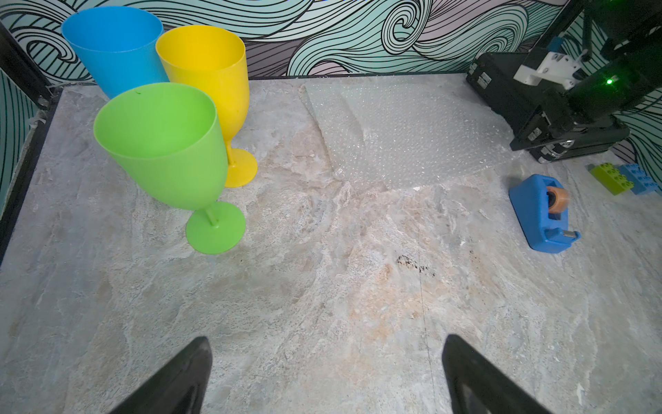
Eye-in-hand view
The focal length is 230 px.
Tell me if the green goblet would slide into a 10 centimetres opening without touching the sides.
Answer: Yes.
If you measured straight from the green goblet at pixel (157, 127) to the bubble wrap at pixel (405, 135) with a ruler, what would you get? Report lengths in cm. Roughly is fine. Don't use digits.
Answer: Forty centimetres.
